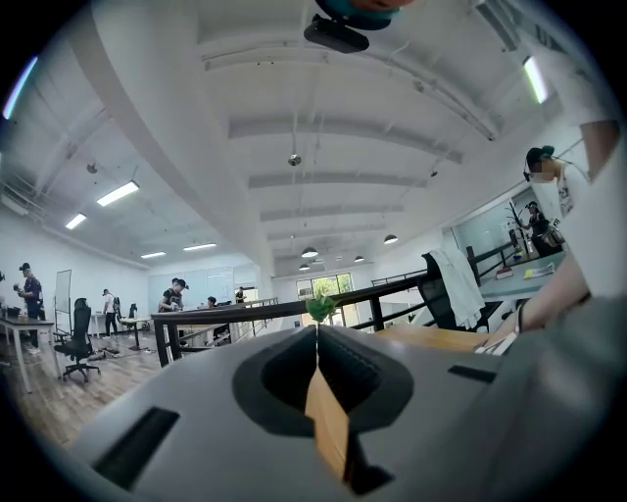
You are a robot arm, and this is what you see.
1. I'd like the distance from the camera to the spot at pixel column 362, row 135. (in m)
roughly 2.20 m
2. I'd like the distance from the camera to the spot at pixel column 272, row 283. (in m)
roughly 5.92 m
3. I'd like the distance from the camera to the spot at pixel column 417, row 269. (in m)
roughly 4.93 m
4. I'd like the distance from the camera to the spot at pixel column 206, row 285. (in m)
roughly 4.56 m
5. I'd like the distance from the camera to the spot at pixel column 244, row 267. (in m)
roughly 5.18 m
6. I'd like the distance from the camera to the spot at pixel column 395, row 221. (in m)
roughly 5.68 m
